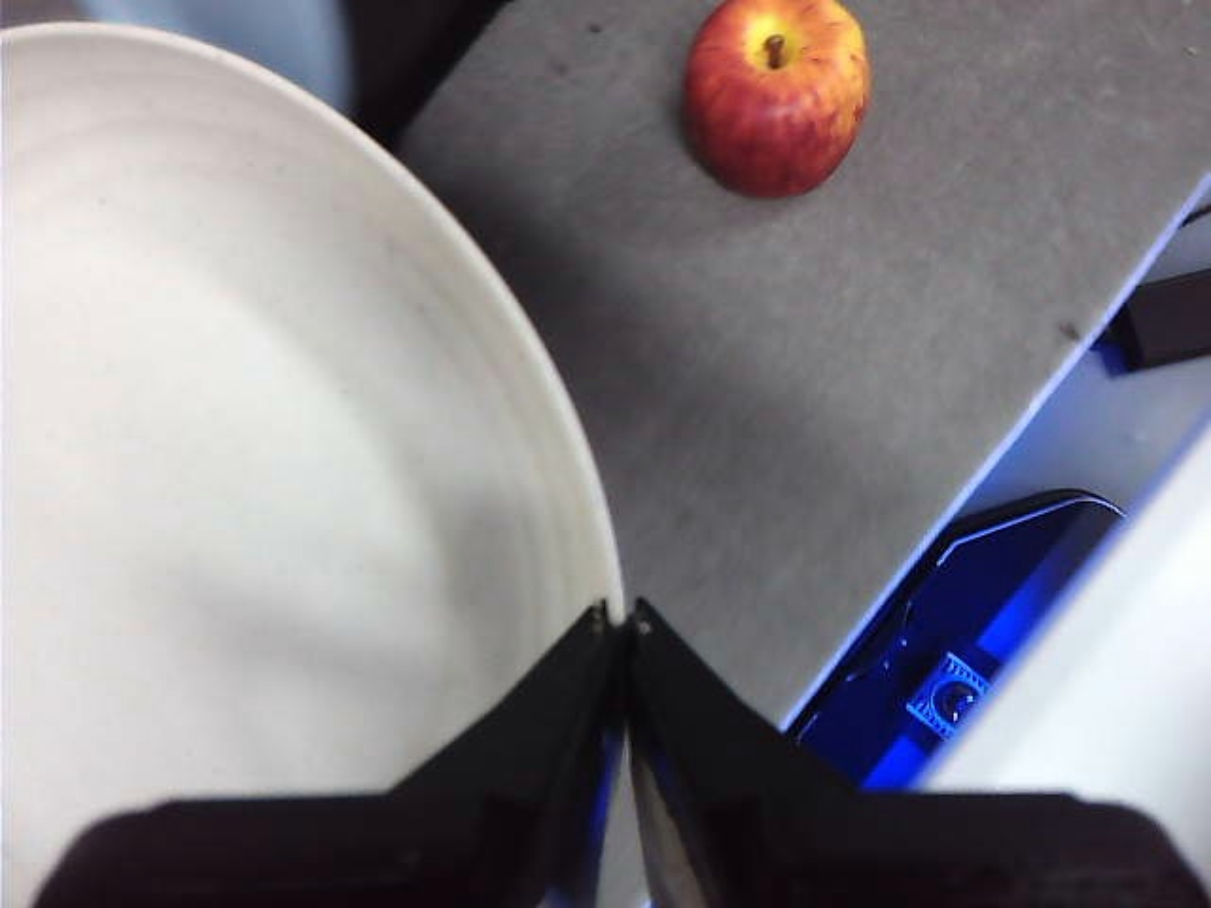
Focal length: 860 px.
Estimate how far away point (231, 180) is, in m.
0.155
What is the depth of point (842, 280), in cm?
35.4
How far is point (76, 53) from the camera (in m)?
0.145
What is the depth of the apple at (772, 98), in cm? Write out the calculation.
True span ~ 6.7 cm
Edges: (685, 98), (867, 98)
Apparent span = 867 - 685 = 182 px
Depth = focal length * true span / apparent span = 860 * 6.7 / 182 = 31.7 cm
